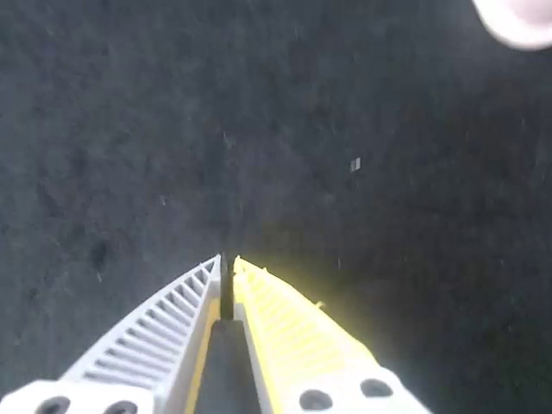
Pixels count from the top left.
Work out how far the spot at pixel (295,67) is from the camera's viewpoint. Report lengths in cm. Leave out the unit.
15.5
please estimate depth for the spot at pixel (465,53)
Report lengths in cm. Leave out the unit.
15.4
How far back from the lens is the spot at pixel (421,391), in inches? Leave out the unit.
5.4
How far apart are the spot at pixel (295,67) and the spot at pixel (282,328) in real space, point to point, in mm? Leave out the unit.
104
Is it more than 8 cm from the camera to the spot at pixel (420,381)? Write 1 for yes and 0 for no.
1
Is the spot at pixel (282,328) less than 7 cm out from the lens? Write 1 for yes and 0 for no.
0
